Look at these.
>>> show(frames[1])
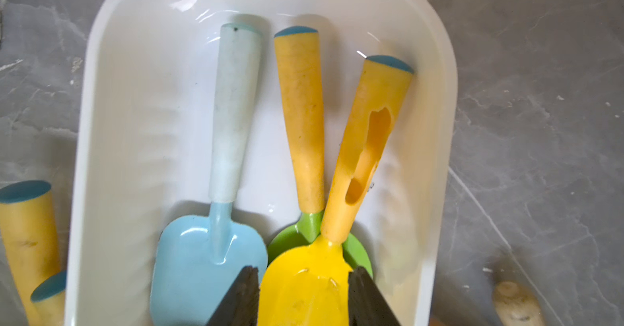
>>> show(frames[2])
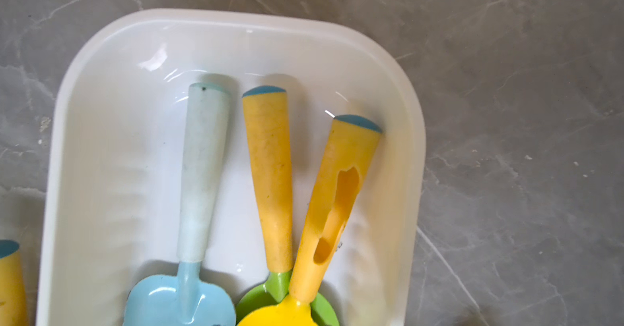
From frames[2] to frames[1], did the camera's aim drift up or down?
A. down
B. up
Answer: A
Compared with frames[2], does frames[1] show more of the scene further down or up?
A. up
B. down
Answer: B
